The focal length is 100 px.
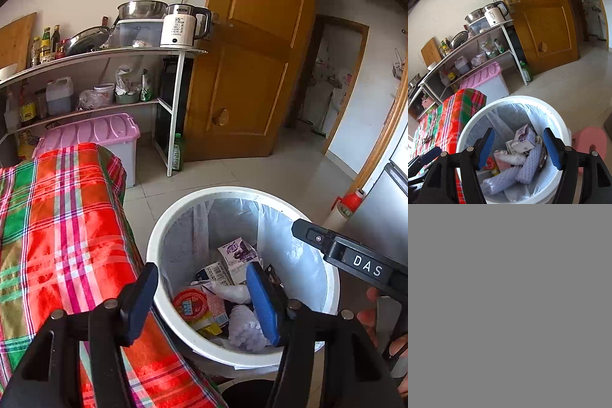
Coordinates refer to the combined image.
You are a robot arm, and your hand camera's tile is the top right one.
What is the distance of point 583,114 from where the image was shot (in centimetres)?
59.6

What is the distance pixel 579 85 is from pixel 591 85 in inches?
5.68

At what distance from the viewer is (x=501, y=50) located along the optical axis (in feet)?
3.368

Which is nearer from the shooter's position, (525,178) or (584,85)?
(525,178)

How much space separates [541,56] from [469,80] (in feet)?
2.880

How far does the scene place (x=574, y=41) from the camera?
2.821 ft

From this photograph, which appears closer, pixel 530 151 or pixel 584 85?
pixel 530 151

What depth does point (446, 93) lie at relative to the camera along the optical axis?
1133 millimetres

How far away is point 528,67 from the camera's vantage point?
1005 mm

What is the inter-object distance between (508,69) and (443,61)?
88.6cm

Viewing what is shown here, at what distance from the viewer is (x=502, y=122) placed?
27.6 cm

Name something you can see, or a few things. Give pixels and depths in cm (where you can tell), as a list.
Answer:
- white bin (518, 98): 22.8 cm
- pink stool (589, 139): 32.8 cm
- purple drink carton (525, 139): 21.8 cm
- white foam sleeve (528, 163): 18.0 cm
- clear plastic wrap (512, 159)

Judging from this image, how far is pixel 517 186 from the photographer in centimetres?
14.9

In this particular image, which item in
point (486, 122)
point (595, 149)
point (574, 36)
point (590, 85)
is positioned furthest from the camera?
point (574, 36)

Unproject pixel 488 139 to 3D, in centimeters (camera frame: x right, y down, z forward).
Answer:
(-2.3, 3.9, 9.6)

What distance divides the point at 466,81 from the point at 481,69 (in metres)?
0.233

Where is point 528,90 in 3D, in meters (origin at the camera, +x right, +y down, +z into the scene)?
(0.193, -0.128, 1.019)

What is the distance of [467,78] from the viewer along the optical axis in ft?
3.689
